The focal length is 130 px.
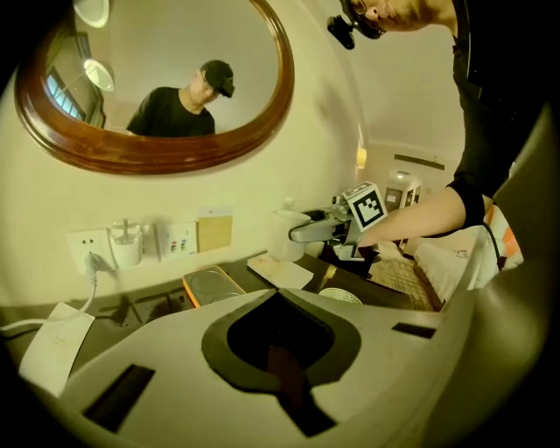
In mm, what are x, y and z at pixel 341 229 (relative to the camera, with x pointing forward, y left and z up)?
(224, -119, -13)

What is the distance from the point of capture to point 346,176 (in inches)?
56.49

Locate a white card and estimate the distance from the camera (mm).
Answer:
(280,272), 365 mm

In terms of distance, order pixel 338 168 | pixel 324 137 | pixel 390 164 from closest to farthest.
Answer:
1. pixel 324 137
2. pixel 338 168
3. pixel 390 164

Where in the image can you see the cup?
(287, 232)

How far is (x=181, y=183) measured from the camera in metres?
0.243

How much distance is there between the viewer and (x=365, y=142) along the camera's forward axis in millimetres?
2460

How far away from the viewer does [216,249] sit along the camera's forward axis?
1.161ft

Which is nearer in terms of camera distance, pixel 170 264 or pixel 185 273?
pixel 170 264

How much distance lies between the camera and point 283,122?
0.416 m

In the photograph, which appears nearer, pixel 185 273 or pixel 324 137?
pixel 185 273

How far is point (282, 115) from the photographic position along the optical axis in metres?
0.371

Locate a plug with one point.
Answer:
[127,245]

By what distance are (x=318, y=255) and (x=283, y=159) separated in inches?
40.62

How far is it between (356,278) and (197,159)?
1.901 ft

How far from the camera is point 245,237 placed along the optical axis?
0.429 metres

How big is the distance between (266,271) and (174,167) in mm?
330

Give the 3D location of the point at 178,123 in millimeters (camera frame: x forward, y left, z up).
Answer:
(188, 190, 194)

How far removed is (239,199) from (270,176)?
5.84 inches

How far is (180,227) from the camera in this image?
0.259 metres
